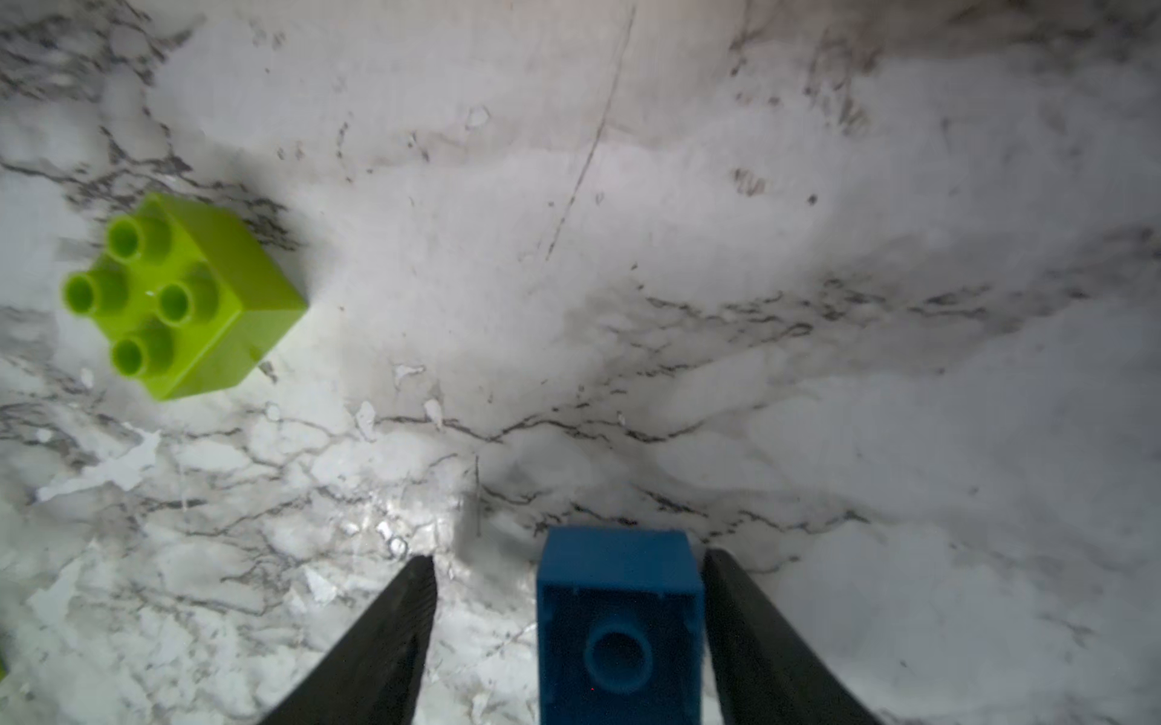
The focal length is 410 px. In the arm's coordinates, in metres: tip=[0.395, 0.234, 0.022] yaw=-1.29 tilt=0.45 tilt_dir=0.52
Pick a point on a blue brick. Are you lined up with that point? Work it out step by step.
Blue brick: at (618, 621)
Where the gripper would land: (568, 582)
Gap right in the picture ~ 0.011 m
Gap up in the picture ~ -0.001 m
Picture right, in the arm's axes = (cos(yaw), sin(yaw)) = (cos(-1.29), sin(-1.29)) = (0.277, -0.961)
Picture up, in the arm's axes = (-sin(yaw), cos(yaw)) = (0.961, 0.277)
Move = gap right * picture right + gap up * picture up = 0.011 * (0.277, -0.961) + (-0.001) * (0.961, 0.277) = (0.002, -0.011) m
Target = tip + move = (0.395, 0.234) + (0.002, -0.011) = (0.397, 0.223) m
Distance to move = sqrt(0.002**2 + (-0.011)**2) = 0.011 m
Lined up (within 0.02 m)? 0.011 < 0.02, so yes
